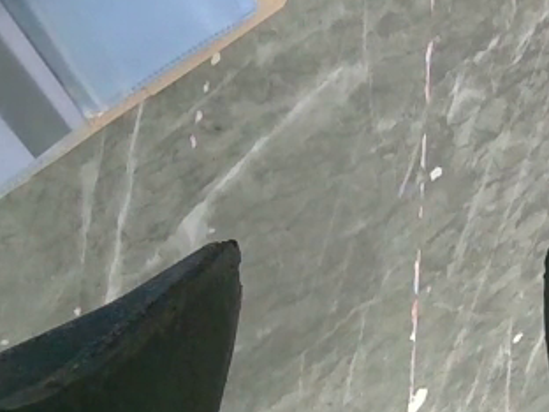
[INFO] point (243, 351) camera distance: 316 mm
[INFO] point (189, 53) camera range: 250 mm
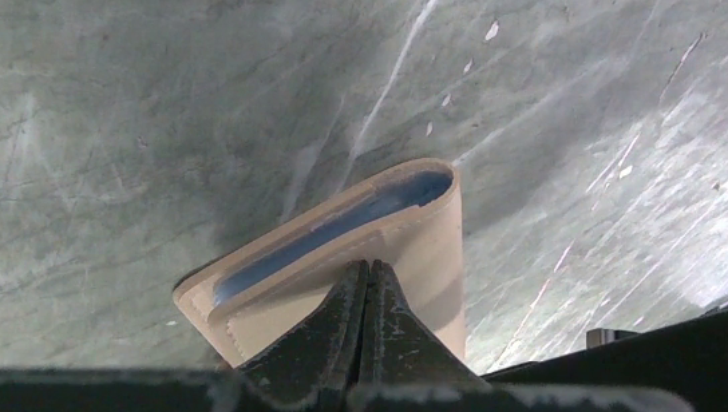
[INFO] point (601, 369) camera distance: 126 mm
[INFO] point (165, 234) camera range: 134 mm
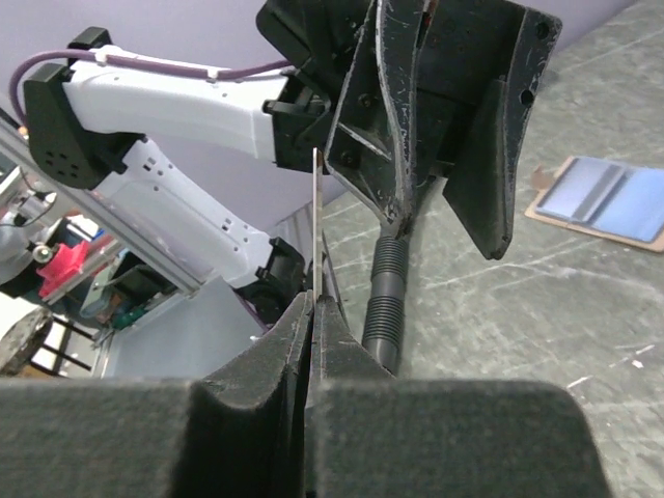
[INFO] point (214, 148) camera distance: 778 mm
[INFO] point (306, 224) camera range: 836 mm
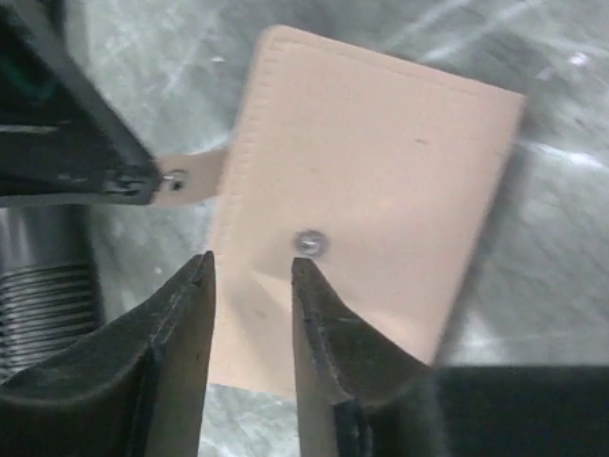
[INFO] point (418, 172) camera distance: 160 mm
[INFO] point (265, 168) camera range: 154 mm
